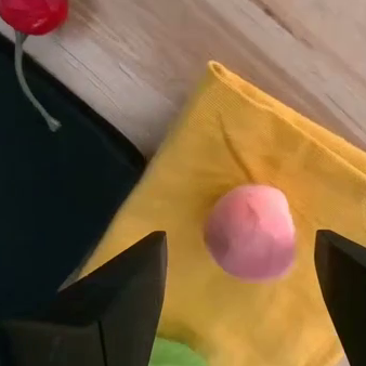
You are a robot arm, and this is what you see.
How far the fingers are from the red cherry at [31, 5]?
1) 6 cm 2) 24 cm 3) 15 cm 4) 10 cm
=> 4
